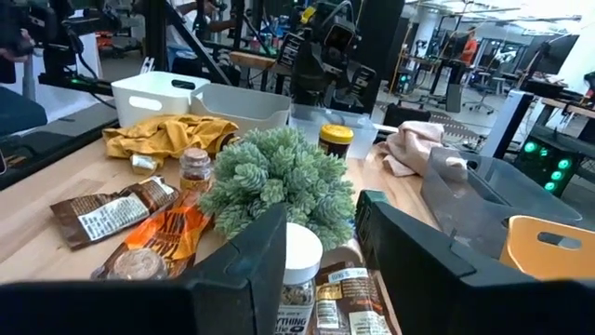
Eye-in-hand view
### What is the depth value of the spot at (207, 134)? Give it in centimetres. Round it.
about 50 cm

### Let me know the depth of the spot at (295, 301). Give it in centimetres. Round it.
about 19 cm

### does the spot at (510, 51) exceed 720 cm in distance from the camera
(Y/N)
N

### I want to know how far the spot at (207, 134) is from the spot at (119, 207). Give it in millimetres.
about 191 mm

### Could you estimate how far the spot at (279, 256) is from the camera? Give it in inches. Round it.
about 4 in

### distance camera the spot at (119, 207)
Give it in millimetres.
about 346 mm

